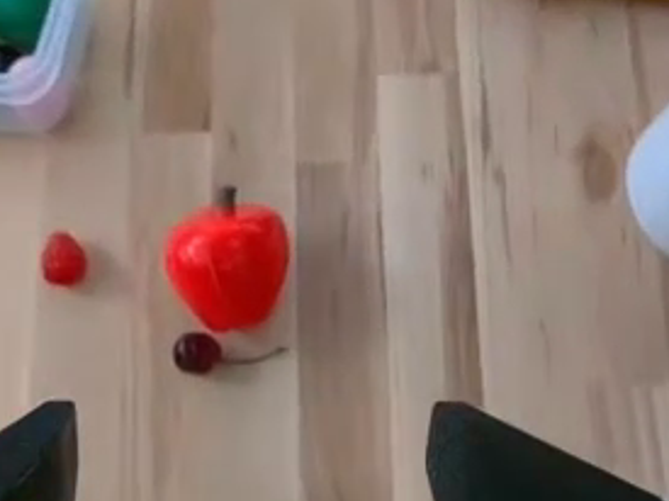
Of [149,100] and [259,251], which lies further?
[149,100]

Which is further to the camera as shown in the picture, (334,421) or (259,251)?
(334,421)

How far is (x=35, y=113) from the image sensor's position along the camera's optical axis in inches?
14.80

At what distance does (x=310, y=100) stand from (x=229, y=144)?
49 mm

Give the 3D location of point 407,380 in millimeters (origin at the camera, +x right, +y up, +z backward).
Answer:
(33, -63, -389)

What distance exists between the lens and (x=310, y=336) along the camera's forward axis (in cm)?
39.1

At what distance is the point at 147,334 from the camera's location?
1.255 ft

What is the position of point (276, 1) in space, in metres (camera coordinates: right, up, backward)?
(-0.034, 0.138, -0.447)

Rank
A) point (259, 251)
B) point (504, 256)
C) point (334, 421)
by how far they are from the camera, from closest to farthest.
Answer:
point (259, 251), point (334, 421), point (504, 256)

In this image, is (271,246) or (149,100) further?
(149,100)

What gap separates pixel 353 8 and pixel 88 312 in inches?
8.67

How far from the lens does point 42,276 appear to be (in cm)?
38.6

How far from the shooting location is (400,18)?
0.450 meters

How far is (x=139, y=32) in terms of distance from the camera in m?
0.435

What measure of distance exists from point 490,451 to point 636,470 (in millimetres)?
328

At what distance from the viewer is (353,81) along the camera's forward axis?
1.430ft

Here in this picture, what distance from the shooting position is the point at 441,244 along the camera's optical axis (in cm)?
41.2

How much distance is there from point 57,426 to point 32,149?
13.82 inches

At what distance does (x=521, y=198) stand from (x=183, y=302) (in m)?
0.180

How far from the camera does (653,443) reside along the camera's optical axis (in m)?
0.391

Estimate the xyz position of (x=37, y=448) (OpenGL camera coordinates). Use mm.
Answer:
(-33, -22, -82)

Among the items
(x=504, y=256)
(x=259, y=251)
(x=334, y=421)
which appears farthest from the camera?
(x=504, y=256)

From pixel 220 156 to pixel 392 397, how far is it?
0.498 feet
